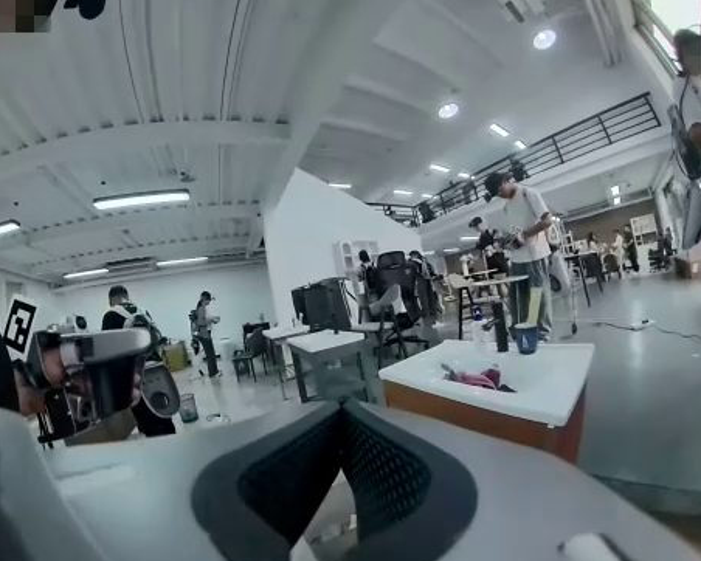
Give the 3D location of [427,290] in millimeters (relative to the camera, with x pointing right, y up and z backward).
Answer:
(1681, -215, -4993)

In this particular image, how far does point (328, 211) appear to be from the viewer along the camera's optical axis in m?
4.72

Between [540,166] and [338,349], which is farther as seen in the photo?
[540,166]

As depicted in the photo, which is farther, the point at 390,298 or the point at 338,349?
the point at 390,298

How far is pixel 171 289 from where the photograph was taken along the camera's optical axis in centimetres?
443.3

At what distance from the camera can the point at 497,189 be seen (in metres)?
1.72

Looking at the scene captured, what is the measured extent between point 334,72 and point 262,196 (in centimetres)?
232.4

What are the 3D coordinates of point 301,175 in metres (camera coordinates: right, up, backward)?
(-0.998, 2.164, -4.559)

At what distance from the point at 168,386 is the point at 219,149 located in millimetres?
2440

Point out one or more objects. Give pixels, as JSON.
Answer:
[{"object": "towels", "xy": [476, 380]}]

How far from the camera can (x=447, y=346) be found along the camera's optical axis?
0.96 metres

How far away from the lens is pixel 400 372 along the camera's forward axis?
30.39 inches

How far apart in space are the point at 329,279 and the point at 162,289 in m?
4.04

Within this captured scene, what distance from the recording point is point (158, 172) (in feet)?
7.09

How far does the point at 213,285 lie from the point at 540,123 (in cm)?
889.5

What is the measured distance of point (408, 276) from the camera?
8.048 feet

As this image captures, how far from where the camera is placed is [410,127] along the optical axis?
6.89 metres
